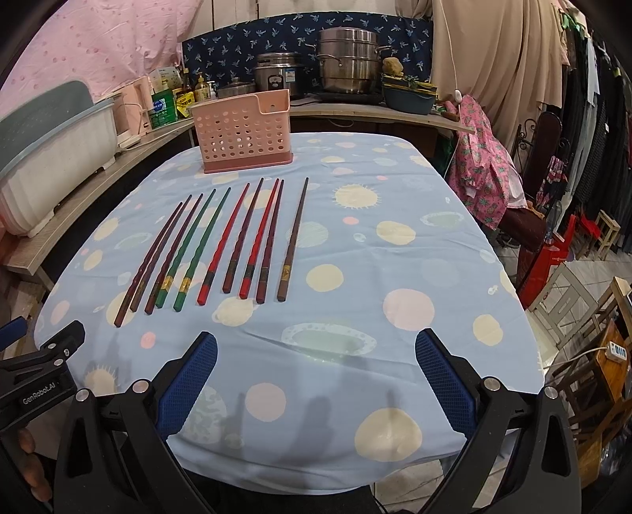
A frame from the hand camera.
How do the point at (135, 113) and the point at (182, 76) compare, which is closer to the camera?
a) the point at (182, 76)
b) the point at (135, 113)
b
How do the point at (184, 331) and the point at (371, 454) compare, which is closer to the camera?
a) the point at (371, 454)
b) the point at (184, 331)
a
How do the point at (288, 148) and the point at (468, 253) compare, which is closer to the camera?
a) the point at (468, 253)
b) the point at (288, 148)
a
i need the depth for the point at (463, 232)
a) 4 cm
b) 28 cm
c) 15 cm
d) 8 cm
b
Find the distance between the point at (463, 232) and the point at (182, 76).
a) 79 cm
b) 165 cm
b
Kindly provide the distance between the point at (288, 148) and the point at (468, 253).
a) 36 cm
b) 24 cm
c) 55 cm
a
